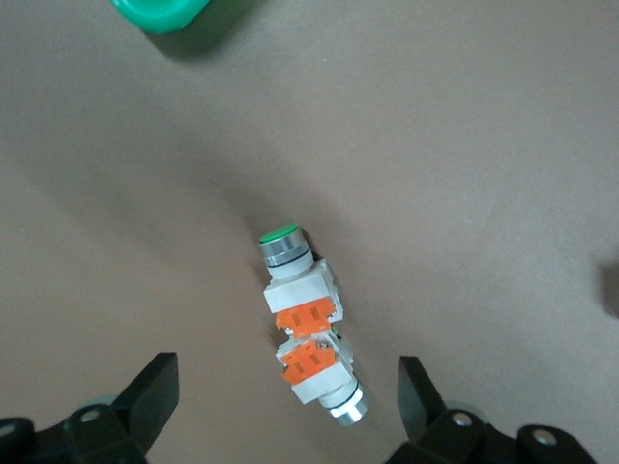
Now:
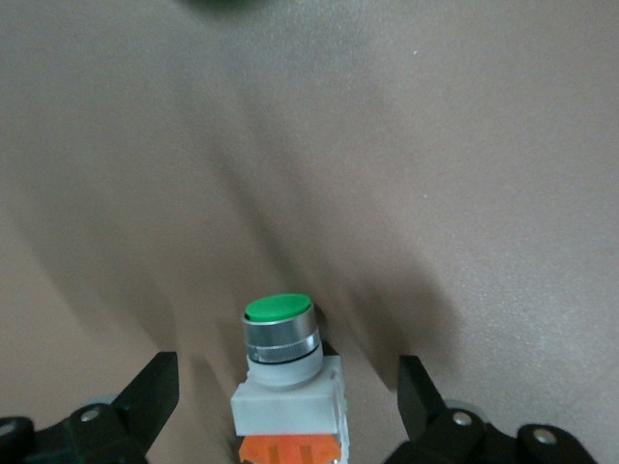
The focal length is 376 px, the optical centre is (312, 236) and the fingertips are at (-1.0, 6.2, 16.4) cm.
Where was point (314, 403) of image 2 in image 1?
[312, 281]
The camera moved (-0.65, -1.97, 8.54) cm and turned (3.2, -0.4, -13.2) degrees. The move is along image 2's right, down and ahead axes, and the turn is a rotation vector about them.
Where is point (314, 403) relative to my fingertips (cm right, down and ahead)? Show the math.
Match in image 1: (312, 281)
Lens distortion: small
Corrected for the turn = (312, 281) rotated by (-3.2, 0.4, 13.2) degrees = (302, 301)
Disparity in y = 301 − 403 = -102 px
Pixels from centre = 301 − 236 = 65 px
Depth = (focal length × move down − pixels from centre × move ahead) ÷ disparity = (376 × (-1.97) − 65 × 8.54) ÷ (-102) = (-740.72 − 555.1) ÷ (-102) = -1295.82 ÷ (-102) = 12.7 cm
Right of the camera = (x − centre x) × depth ÷ focal length = (314 − 312) × 12.7 ÷ 376 = 0.1 cm
Down from the camera = (y − centre y) × depth ÷ focal length = (403 − 236) × 12.7 ÷ 376 = 5.6 cm
Offset = (right, down, depth) − fingertips = (0.1, 5.6, 12.7) − (-1.0, 6.2, 16.4) = (1.1, -0.6, -3.7) cm
Would closing now pinch that exact spot? maybe
